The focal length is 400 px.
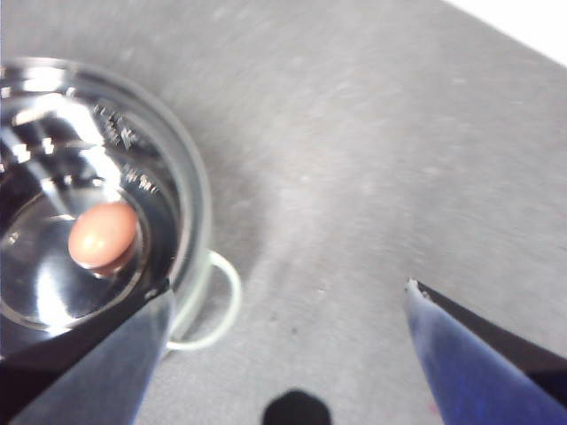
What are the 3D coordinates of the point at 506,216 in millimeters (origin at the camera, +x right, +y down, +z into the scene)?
(260, 6, 485)

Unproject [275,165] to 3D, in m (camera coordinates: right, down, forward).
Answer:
(-0.018, -0.053, 0.455)

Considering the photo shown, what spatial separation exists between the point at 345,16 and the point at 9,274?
1.620 feet

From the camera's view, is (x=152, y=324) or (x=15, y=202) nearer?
(x=152, y=324)

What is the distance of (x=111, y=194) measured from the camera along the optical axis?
386 mm

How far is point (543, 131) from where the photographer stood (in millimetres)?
539

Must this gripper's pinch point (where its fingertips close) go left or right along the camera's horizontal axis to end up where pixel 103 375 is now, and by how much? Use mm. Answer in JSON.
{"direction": "left", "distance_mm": 41}

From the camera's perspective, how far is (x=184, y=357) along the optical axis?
1.231 ft

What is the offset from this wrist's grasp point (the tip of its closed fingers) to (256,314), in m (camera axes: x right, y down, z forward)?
(-0.034, 0.077, 0.264)

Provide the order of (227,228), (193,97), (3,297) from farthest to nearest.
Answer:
1. (193,97)
2. (227,228)
3. (3,297)

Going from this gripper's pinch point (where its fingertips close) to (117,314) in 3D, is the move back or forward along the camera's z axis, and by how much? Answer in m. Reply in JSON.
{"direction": "back", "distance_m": 0.034}

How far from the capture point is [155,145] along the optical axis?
30.9cm

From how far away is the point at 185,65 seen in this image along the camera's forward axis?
0.477 meters

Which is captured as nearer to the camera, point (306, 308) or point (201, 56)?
point (306, 308)

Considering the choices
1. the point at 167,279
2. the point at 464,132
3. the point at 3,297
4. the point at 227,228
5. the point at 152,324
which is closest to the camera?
the point at 152,324

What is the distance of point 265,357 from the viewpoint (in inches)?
15.22

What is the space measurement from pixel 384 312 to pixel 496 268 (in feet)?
0.484

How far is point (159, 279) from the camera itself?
36.6 cm

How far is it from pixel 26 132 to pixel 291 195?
25.0 cm

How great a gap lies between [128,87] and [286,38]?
0.280 metres

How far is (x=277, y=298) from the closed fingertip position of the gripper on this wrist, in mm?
281

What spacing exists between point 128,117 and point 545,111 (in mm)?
537

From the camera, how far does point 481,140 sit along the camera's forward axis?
516mm

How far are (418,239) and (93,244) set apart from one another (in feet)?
1.100

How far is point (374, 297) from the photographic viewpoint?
424 millimetres

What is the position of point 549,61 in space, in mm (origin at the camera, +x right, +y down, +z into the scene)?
(379, -220, 585)

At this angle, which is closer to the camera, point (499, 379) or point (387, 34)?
point (499, 379)
